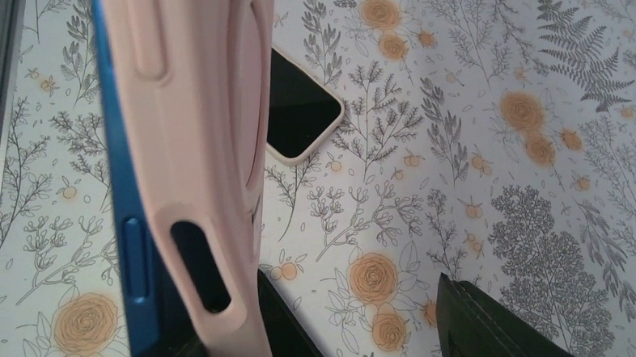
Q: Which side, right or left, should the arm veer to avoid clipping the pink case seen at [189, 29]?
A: right
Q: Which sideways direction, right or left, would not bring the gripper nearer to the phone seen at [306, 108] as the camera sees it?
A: right
